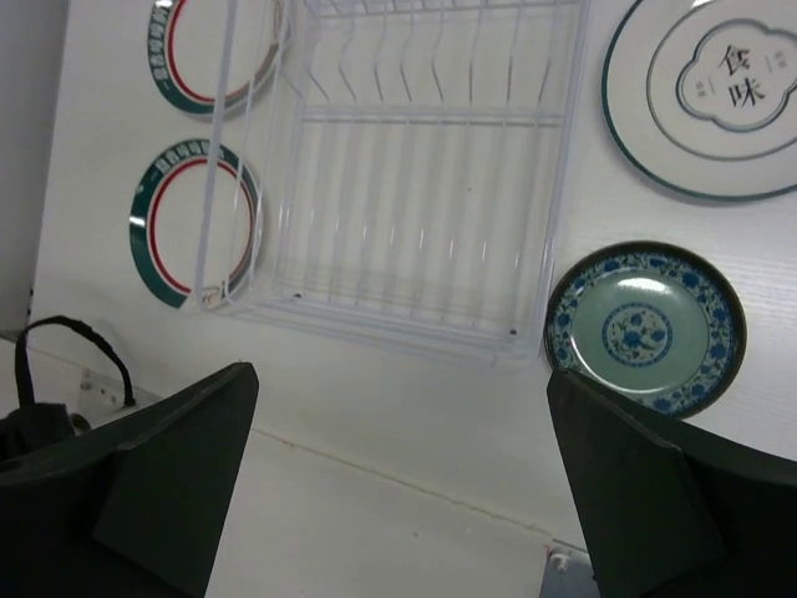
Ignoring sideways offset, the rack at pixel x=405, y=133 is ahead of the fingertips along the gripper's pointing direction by 36.7 centimetres.
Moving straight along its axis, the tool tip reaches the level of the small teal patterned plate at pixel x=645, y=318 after 17.7 centimetres.
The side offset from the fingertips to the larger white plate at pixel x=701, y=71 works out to 24.6 centimetres right.
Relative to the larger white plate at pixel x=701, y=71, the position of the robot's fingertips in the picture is lower.
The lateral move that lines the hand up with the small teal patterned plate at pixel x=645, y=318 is 20.5 centimetres right.
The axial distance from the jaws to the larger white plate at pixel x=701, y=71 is 31.9 centimetres.
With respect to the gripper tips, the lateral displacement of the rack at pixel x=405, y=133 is 0.4 centimetres right.
